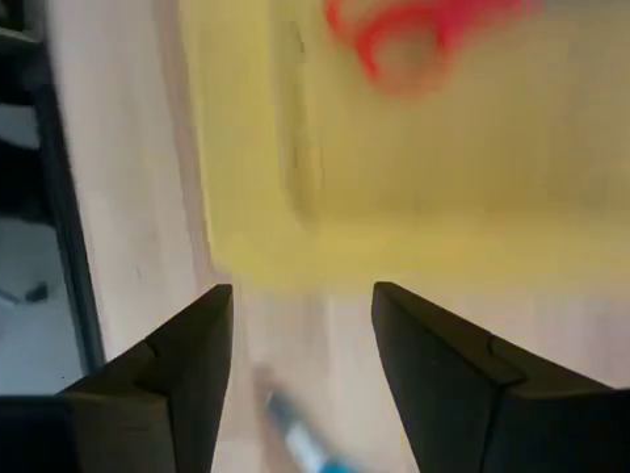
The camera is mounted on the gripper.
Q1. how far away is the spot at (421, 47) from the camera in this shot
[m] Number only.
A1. 0.180

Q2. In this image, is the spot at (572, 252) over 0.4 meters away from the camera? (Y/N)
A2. N

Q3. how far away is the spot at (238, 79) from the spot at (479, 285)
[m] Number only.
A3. 0.144

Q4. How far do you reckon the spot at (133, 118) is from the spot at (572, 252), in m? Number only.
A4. 0.215

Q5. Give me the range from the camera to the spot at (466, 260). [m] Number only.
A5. 0.193

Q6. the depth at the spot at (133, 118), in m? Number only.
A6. 0.217

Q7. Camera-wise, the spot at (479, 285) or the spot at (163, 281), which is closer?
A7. spot at (479, 285)

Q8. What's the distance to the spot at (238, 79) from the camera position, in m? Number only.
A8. 0.197

